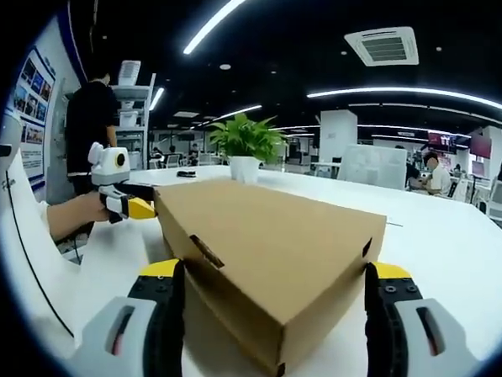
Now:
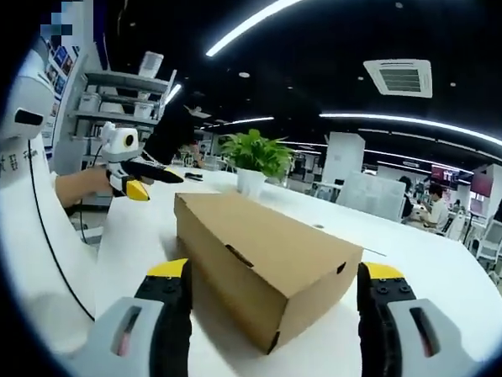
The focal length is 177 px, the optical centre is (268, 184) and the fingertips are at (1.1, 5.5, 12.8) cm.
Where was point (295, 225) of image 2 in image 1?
[302, 201]
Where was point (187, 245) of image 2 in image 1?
[173, 245]
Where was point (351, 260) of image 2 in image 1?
[378, 233]
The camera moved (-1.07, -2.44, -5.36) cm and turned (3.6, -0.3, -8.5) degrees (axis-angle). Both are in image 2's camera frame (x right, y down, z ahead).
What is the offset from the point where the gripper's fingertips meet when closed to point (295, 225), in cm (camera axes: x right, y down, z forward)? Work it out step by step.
In image 1: (302, 201)
Lens distortion: small
Without the rotation = (302, 201) rotated by (-3.6, 0.3, 8.5) degrees = (300, 217)
Parallax in y = 217 - 225 = -8 px, too small to triangulate
Depth: about 25.9 cm
Right of the camera = (x - centre x) * depth / focal length = (295 - 268) * 25.9 / 177 = 4.0 cm
Down from the camera = (y - centre y) * depth / focal length = (225 - 184) * 25.9 / 177 = 6.0 cm
Offset = (right, down, depth) - fingertips = (4.0, 6.0, 25.9) - (1.1, 5.5, 12.8) = (2.9, 0.5, 13.1) cm
Would the fingertips close on that exact spot? no
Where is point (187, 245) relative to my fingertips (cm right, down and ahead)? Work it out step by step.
In image 1: (173, 245)
Lens distortion: too large to triangulate
Depth: about 26.4 cm
Right of the camera: about -13.7 cm
Down from the camera: about 10.2 cm
Offset = (right, down, depth) - fingertips = (-13.7, 10.2, 26.4) - (1.1, 5.5, 12.8) = (-14.8, 4.7, 13.6) cm
Would the fingertips close on that exact spot? no
